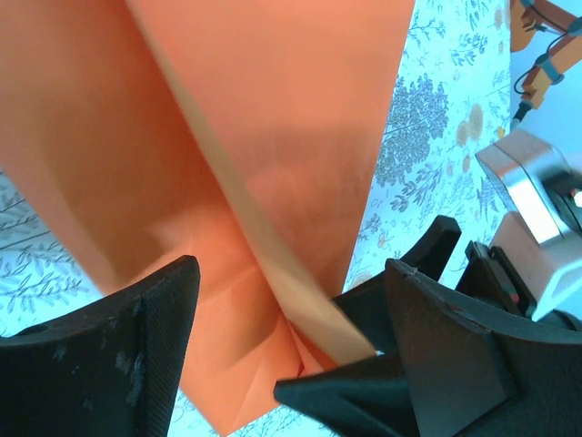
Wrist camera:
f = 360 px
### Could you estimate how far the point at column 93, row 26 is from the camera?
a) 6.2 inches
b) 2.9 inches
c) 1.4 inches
a) 6.2 inches

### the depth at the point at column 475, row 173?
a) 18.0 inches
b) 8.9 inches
a) 18.0 inches

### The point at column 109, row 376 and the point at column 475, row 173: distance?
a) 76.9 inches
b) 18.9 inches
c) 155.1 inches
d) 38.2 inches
b) 18.9 inches

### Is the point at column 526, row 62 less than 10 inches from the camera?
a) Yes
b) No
b) No

